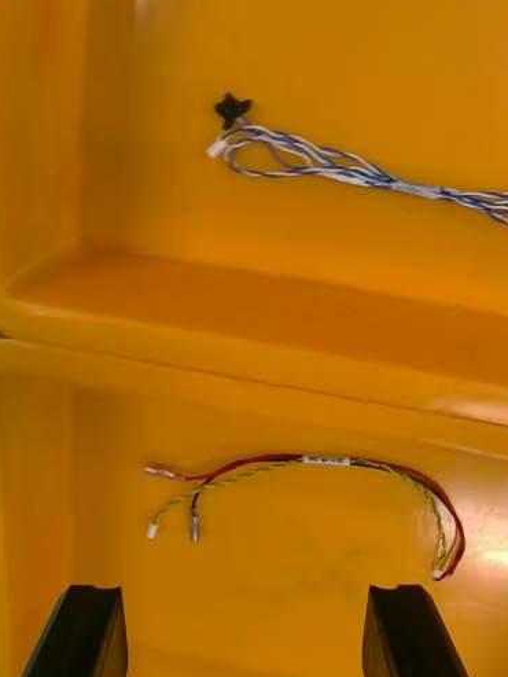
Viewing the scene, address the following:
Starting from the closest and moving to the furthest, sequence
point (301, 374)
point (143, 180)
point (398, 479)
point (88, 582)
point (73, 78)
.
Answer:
1. point (301, 374)
2. point (73, 78)
3. point (143, 180)
4. point (398, 479)
5. point (88, 582)

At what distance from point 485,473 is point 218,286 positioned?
0.548ft

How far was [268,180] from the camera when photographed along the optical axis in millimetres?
230

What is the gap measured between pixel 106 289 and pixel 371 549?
0.673 feet

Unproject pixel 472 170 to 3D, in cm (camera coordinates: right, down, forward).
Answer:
(8.9, -6.8, 22.0)

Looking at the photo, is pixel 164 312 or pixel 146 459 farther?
pixel 146 459

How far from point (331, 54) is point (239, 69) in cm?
3.6

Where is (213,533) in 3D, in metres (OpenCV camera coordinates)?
(-0.023, 0.111, 0.307)

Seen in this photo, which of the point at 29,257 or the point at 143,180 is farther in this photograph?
the point at 143,180

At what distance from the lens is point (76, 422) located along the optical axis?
0.287m

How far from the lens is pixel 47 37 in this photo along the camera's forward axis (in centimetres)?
18.9

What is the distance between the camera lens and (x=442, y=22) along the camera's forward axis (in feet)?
0.658

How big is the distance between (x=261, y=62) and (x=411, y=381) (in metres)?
0.136

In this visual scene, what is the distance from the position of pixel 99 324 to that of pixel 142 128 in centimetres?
9.0

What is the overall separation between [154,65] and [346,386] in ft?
0.486

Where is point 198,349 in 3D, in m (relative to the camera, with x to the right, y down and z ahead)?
(-0.020, 0.004, 0.193)

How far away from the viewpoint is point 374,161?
0.222 metres

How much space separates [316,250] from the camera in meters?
0.240

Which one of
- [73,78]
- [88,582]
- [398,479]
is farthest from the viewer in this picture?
[88,582]

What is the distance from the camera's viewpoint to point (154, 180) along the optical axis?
0.768 ft

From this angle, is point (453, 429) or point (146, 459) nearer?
point (453, 429)

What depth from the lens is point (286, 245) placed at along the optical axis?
0.787 ft

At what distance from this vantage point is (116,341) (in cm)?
19.4
